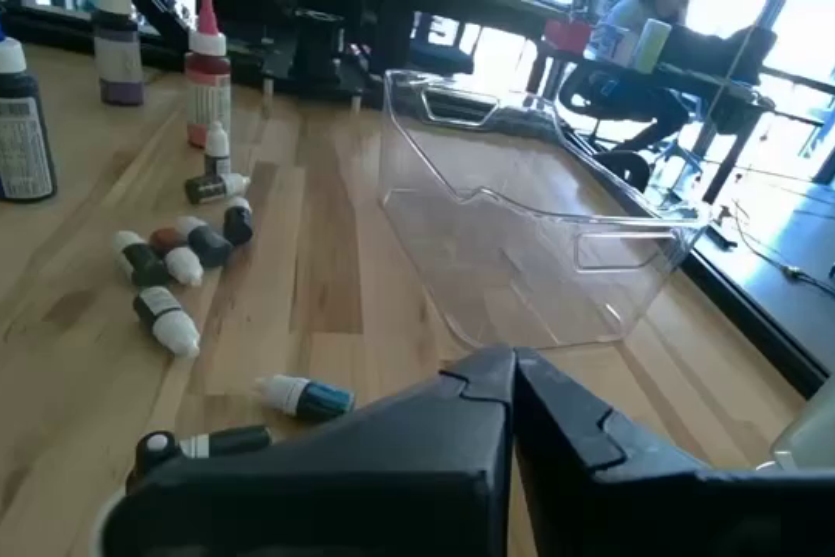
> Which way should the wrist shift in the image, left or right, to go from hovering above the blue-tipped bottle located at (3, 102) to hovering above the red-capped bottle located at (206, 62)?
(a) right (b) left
(a) right
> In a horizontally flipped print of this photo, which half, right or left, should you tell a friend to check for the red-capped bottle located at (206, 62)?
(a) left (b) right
(b) right
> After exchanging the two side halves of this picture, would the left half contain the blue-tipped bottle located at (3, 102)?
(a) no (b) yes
(a) no
